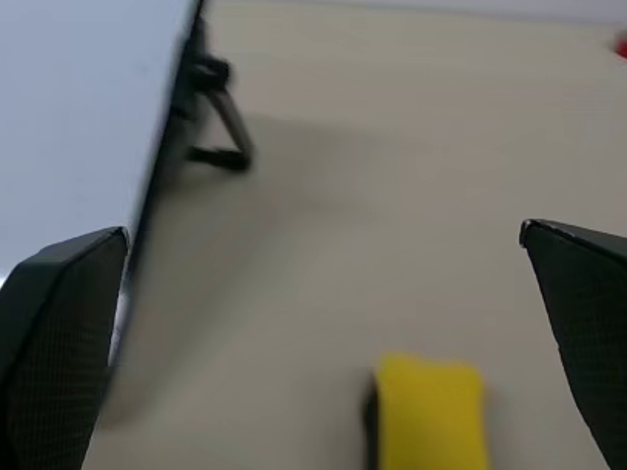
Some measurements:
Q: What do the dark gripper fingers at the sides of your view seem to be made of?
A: Ridged black rubber or plastic
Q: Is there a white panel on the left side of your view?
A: Yes, there is a white panel on the left.
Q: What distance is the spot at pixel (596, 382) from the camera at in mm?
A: 88
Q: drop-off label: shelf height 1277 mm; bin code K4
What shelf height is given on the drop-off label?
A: The shelf height given is 1277 mm.
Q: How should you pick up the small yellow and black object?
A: Grip it gently by its sides
